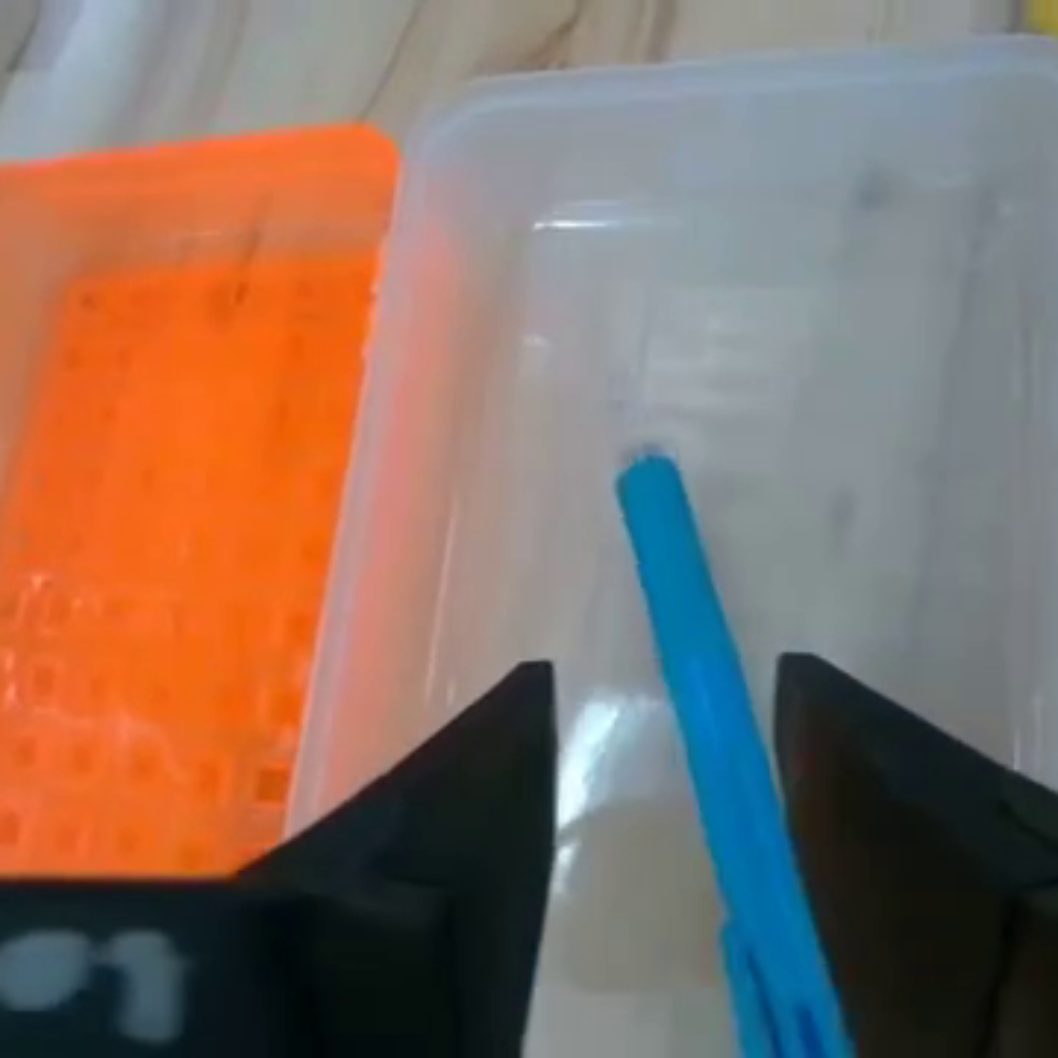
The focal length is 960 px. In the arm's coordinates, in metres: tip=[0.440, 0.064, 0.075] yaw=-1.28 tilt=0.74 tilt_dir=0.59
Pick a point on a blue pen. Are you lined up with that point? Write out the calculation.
Blue pen: at (789, 1012)
Spot straight below the gripper: (739, 765)
Error right in the image ≈ 0.005 m
Error up in the image ≈ -0.039 m
Image right, in the arm's axes = (cos(yaw), sin(yaw)) = (cos(-1.28), sin(-1.28)) = (0.287, -0.958)
Image up, in the arm's axes = (-sin(yaw), cos(yaw)) = (0.958, 0.287)
Move = error right × image right + error up × image up = 0.005 × (0.287, -0.958) + (-0.039) × (0.958, 0.287) = (-0.036, -0.016) m
Target = tip + move = (0.440, 0.064) + (-0.036, -0.016) = (0.404, 0.048) m
Length of the move = √((-0.036)² + (-0.016)²) = 0.039 m
Lined up (within 0.02 m)? 0.039 ≥ 0.02, so no
